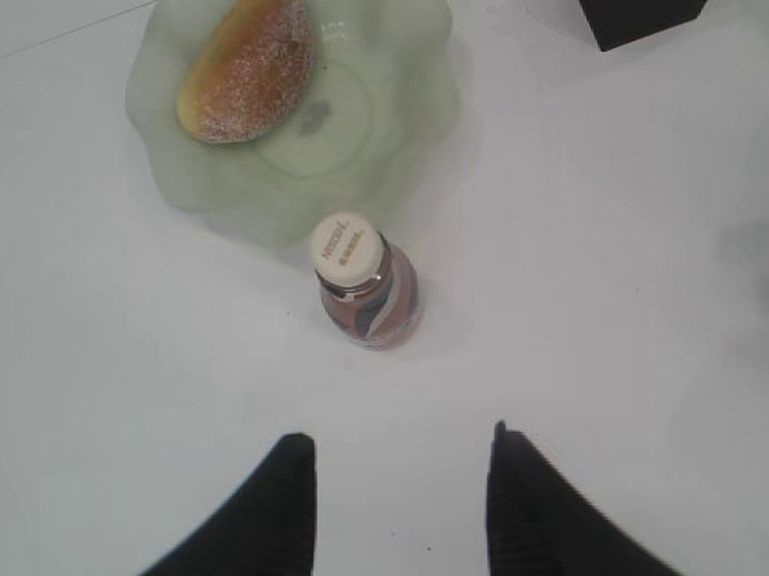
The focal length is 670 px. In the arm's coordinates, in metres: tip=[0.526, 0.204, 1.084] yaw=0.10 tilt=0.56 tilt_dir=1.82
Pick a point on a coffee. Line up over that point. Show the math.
Coffee: at (362, 281)
Spot straight below the gripper: (437, 443)
Gap right in the image ≈ -0.030 m
Gap up in the image ≈ 0.074 m
Image right, in the arm's axes = (cos(yaw), sin(yaw)) = (cos(0.10), sin(0.10)) = (0.995, 0.100)
Image up, in the arm's axes = (-sin(yaw), cos(yaw)) = (-0.100, 0.995)
Move = gap right × image right + gap up × image up = -0.030 × (0.995, 0.100) + 0.074 × (-0.100, 0.995) = (-0.037, 0.071) m
New position = tip + move = (0.526, 0.204) + (-0.037, 0.071) = (0.489, 0.275) m
Length of the move = √((-0.037)² + 0.071²) = 0.080 m
Lined up before moving (within 0.02 m)? 0.080 ≥ 0.02, so no
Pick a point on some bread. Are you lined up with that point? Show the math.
Bread: at (247, 67)
Spot straight below the gripper: (437, 443)
Gap right in the image ≈ -0.119 m
Gap up in the image ≈ 0.234 m
Image right, in the arm's axes = (cos(yaw), sin(yaw)) = (cos(0.10), sin(0.10)) = (0.995, 0.100)
Image up, in the arm's axes = (-sin(yaw), cos(yaw)) = (-0.100, 0.995)
Move = gap right × image right + gap up × image up = -0.119 × (0.995, 0.100) + 0.234 × (-0.100, 0.995) = (-0.142, 0.221) m
New position = tip + move = (0.526, 0.204) + (-0.142, 0.221) = (0.384, 0.425) m
Length of the move = √((-0.142)² + 0.221²) = 0.263 m
Lined up (within 0.02 m)? 0.263 ≥ 0.02, so no
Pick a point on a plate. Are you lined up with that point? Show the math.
Plate: at (402, 124)
Spot straight below the gripper: (437, 443)
Gap right in the image ≈ -0.024 m
Gap up in the image ≈ 0.219 m
Image right, in the arm's axes = (cos(yaw), sin(yaw)) = (cos(0.10), sin(0.10)) = (0.995, 0.100)
Image up, in the arm's axes = (-sin(yaw), cos(yaw)) = (-0.100, 0.995)
Move = gap right × image right + gap up × image up = -0.024 × (0.995, 0.100) + 0.219 × (-0.100, 0.995) = (-0.046, 0.216) m
New position = tip + move = (0.526, 0.204) + (-0.046, 0.216) = (0.480, 0.420) m
Length of the move = √((-0.046)² + 0.216²) = 0.221 m
Lined up (within 0.02 m)? 0.221 ≥ 0.02, so no
